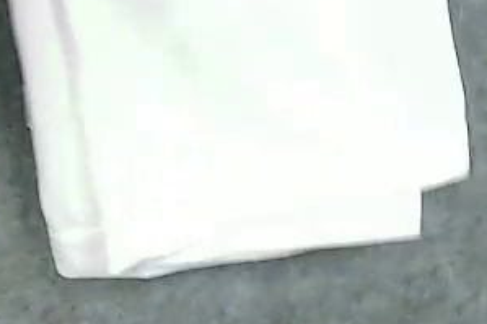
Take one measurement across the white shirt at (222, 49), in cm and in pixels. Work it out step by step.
Physical span ≈ 15.7 cm
Edges: (23, 79), (448, 16)
Span in pixels = sqrt((448 - 23)^2 + (79 - 16)^2) = 430 px
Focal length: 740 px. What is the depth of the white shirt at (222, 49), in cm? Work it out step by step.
Distance from the camera = focal length * physical span / span in pixels = 740 * 15.7 / 430 = 27.0 cm
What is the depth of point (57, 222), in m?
0.255
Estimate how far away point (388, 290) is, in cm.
30.7
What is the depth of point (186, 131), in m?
0.257
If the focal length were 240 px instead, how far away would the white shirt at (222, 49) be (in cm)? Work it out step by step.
Distance from the camera = focal length * physical span / span in pixels = 240 * 15.7 / 430 = 8.8 cm
